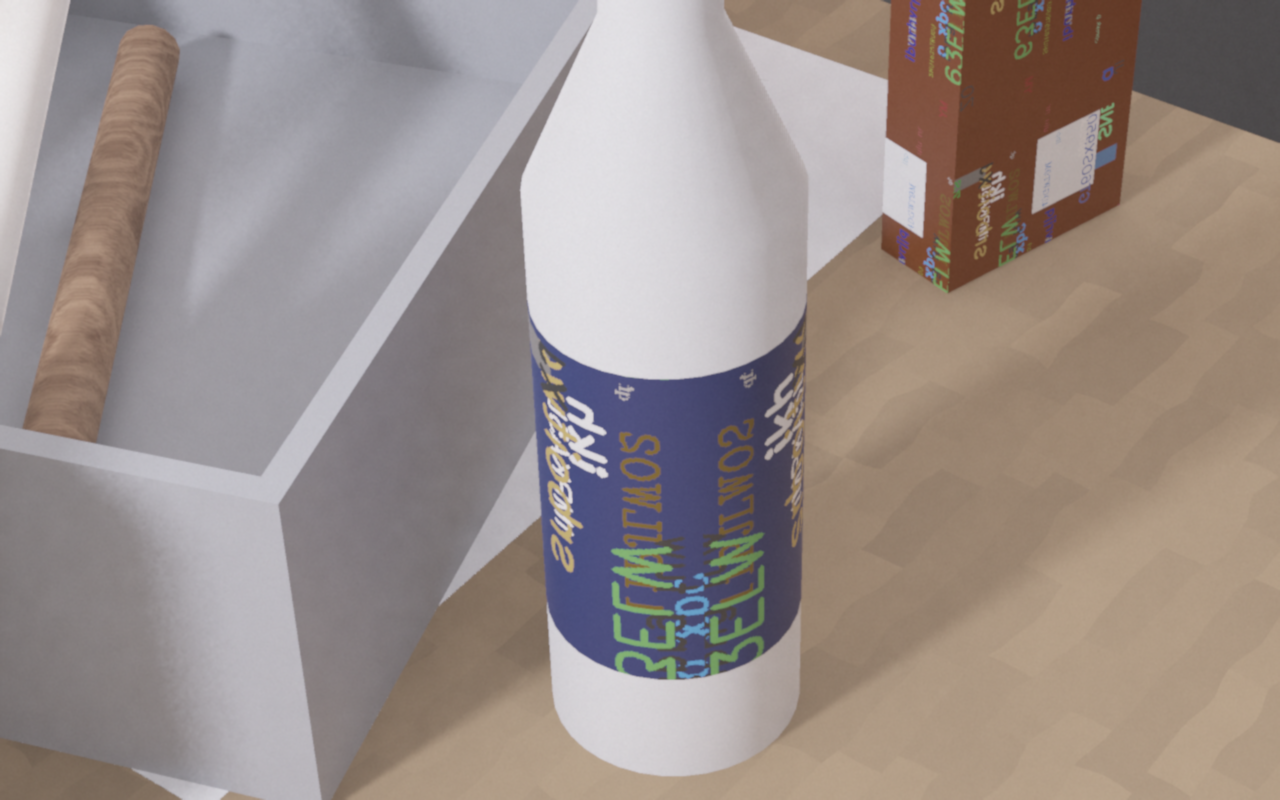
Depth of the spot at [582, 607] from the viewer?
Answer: Roughly 751 millimeters.
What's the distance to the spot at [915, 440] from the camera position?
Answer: About 898 millimeters from the camera.
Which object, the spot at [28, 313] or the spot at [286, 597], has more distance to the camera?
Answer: It would be the spot at [28, 313].
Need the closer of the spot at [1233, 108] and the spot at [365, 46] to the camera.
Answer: The spot at [365, 46], I think.
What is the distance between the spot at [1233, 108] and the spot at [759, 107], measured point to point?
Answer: approx 1749 millimeters
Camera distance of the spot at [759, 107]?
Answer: It's 669 millimeters away.
